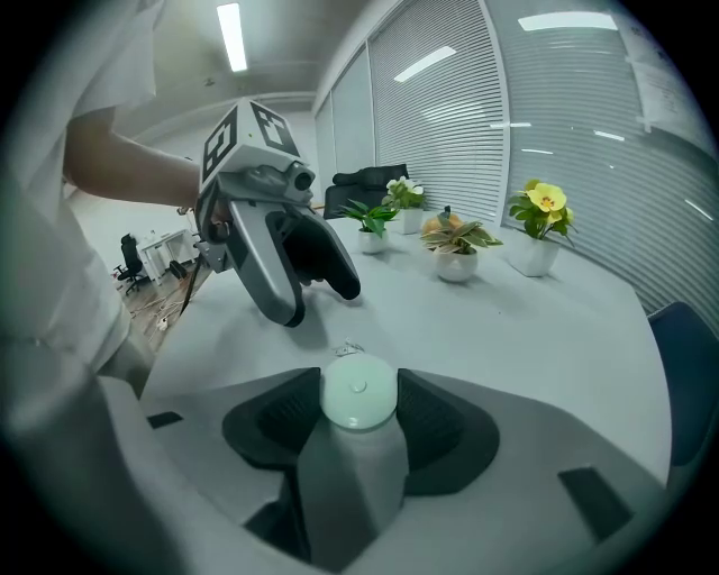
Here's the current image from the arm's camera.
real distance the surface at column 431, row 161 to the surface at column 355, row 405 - 1.157 meters.
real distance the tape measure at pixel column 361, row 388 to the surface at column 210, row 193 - 0.180 meters.
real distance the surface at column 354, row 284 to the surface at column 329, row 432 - 0.125 meters.
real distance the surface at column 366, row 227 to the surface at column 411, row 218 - 0.187 meters.
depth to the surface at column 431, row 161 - 0.805 meters.
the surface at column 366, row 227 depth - 0.299 meters.
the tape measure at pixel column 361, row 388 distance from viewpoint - 0.105 meters.
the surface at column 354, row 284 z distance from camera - 0.168 meters.
